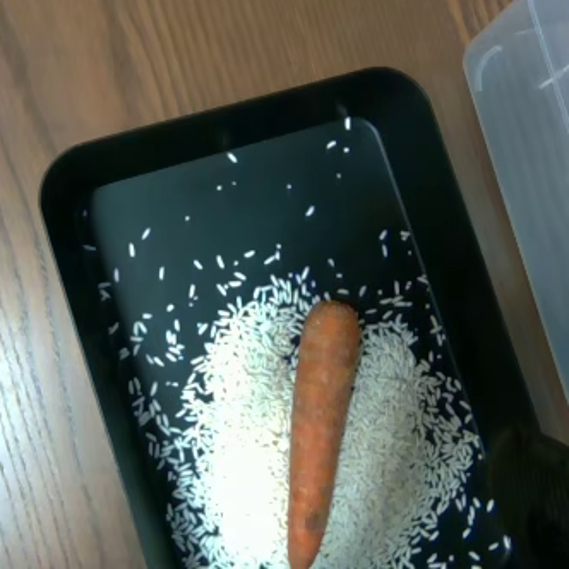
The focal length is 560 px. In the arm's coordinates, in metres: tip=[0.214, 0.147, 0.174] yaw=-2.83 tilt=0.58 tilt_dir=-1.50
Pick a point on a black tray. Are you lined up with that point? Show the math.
Black tray: pixel (137, 180)
Where the gripper would land: (166, 369)
Gap right in the image ≈ -0.016 m
Gap up in the image ≈ 0.093 m
Image right, in the arm's axes = (cos(yaw), sin(yaw)) = (cos(-2.83), sin(-2.83)) = (-0.952, -0.307)
Image up, in the arm's axes = (-sin(yaw), cos(yaw)) = (0.307, -0.952)
Move = gap right · image right + gap up · image up = -0.016 · (-0.952, -0.307) + 0.093 · (0.307, -0.952) = (0.044, -0.084) m
Target = tip + move = (0.214, 0.147) + (0.044, -0.084) = (0.258, 0.063) m
Distance to move = √(0.044² + (-0.084)²) = 0.095 m
Lined up (within 0.02 m)? 0.095 ≥ 0.02, so no
